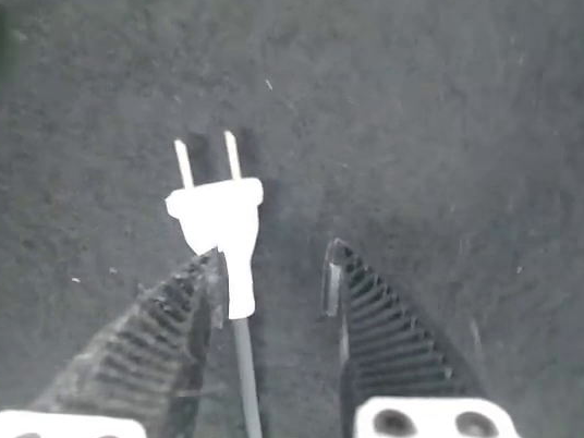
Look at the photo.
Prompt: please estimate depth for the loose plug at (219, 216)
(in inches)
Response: 5.0 inches

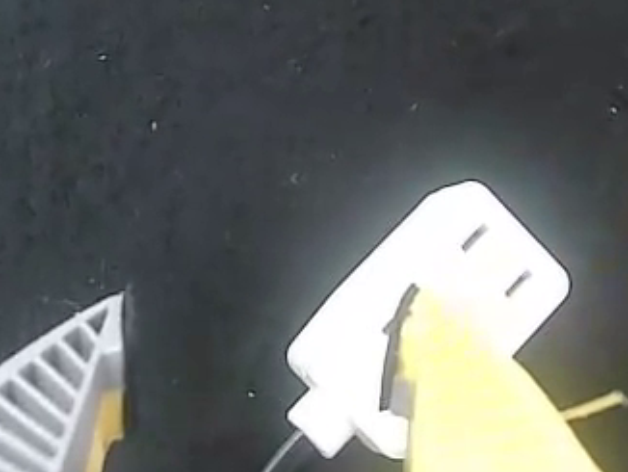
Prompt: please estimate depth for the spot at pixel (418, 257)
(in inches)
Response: 6.5 inches

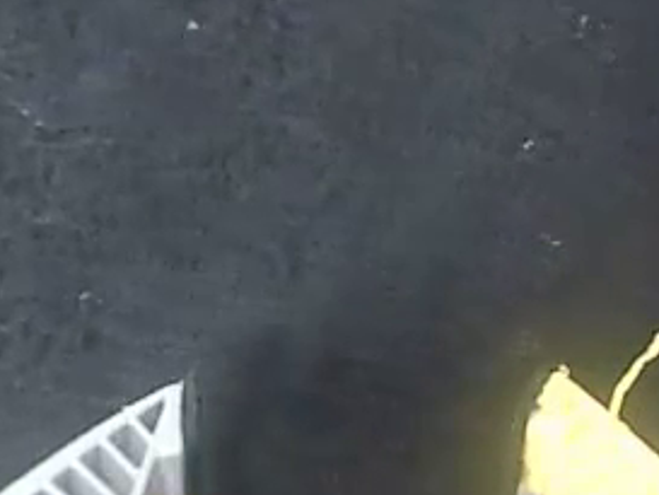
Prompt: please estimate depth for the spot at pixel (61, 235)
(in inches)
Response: 5.2 inches

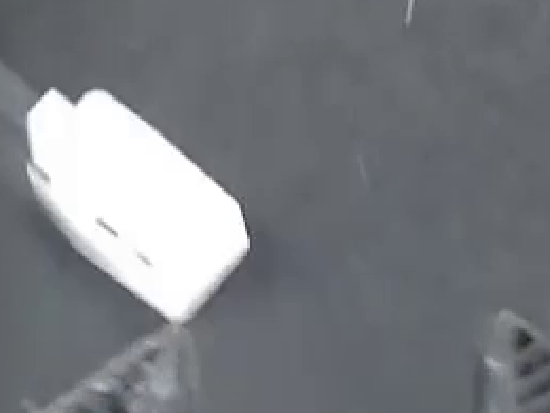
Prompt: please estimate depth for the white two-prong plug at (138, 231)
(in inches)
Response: 9.0 inches

